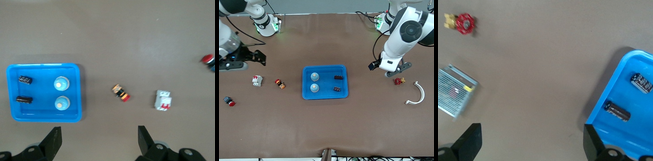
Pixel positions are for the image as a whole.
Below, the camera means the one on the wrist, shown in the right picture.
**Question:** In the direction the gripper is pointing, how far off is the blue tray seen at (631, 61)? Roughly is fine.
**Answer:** 11 inches

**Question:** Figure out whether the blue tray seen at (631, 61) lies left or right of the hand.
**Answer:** Right

